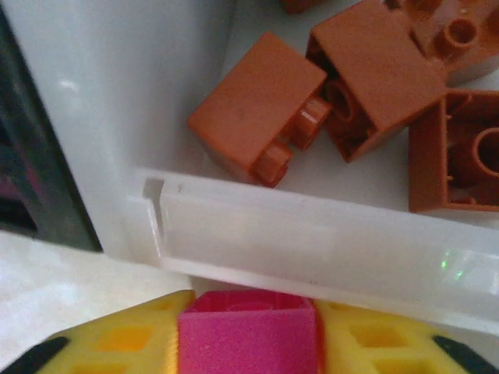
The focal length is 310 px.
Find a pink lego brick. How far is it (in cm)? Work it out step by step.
Pixel: (248, 331)
Endpoints: (179, 331), (317, 331)
Span in pixels = 317 − 179 = 138 px
True span ≈ 3.1 cm
Depth = focal length × true span ÷ span in pixels = 310 × 3.1 ÷ 138 = 7.0 cm
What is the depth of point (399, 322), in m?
0.070
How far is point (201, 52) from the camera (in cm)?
8.3
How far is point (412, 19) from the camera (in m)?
0.087
